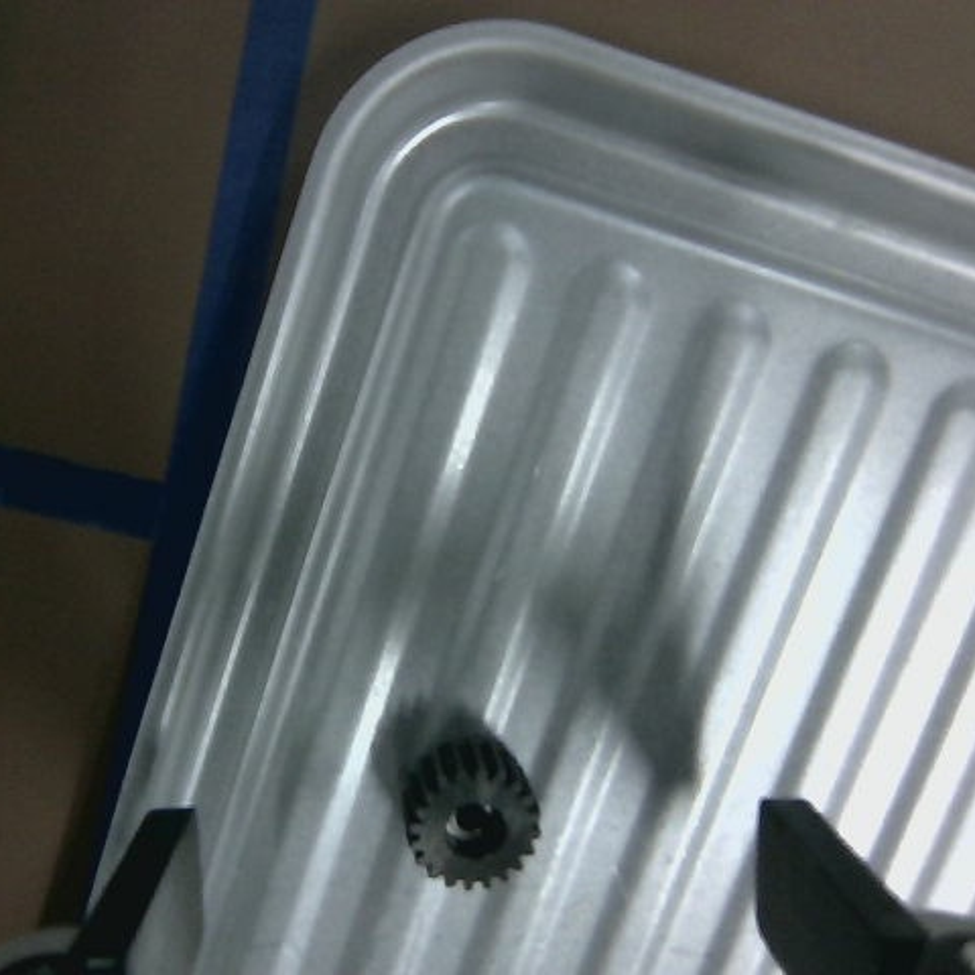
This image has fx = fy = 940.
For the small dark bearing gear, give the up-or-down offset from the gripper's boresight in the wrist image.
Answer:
1.1 cm up
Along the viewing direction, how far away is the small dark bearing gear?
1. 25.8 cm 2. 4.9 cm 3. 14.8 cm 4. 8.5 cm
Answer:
3
